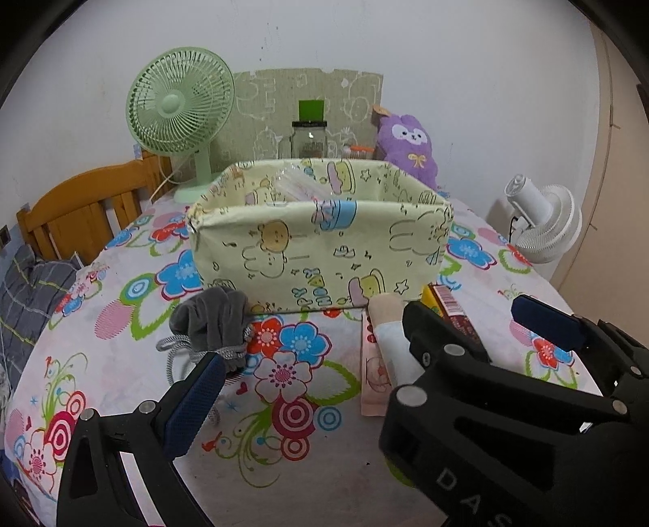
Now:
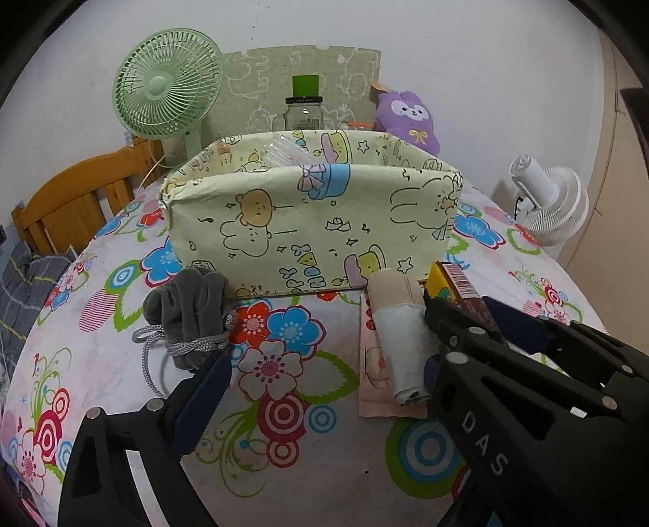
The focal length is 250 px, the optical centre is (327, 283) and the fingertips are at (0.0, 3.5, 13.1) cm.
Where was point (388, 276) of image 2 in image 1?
[386, 297]
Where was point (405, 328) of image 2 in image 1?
[401, 341]
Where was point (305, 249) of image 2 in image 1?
[315, 273]
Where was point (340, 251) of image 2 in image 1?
[345, 274]
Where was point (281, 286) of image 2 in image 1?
[292, 304]
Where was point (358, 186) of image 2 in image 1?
[362, 219]
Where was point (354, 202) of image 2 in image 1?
[359, 232]
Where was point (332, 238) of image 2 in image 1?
[339, 263]
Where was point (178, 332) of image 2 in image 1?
[202, 342]
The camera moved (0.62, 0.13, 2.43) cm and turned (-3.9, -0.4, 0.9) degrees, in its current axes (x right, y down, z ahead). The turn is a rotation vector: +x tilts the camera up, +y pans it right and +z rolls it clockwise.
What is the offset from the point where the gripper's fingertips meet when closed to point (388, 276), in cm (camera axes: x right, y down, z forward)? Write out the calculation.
In image 1: (386, 297)
Lens distortion: small
Without the rotation = (386, 297) rotated by (3.9, 0.4, -0.9) degrees = (388, 279)
Shift in y = 279 − 276 = 3 px, too small to triangulate
Depth by eye ≈ 17.2 cm
Right of the camera = (x − centre x) × depth / focal length = (388 − 327) × 17.2 / 250 = 4.2 cm
Down from the camera = (y − centre y) × depth / focal length = (276 − 283) × 17.2 / 250 = -0.5 cm
Offset = (right, down, depth) − fingertips = (4.2, -0.5, 17.2) − (0.0, 3.5, 13.1) = (4.2, -4.0, 4.1) cm
Is that point where the fingertips would close? no
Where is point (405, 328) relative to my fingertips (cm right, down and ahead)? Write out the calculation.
In image 1: (401, 341)
Lens distortion: small
Without the rotation = (401, 341) rotated by (3.9, 0.4, -0.9) degrees = (403, 322)
Shift in y = 322 − 328 = -6 px, too small to triangulate
Depth by eye ≈ 13.5 cm
Right of the camera ≈ 4.4 cm
Down from the camera ≈ 2.6 cm
Offset = (right, down, depth) − fingertips = (4.4, 2.6, 13.5) − (0.0, 3.5, 13.1) = (4.4, -0.9, 0.4) cm
Is that point where the fingertips would close? maybe
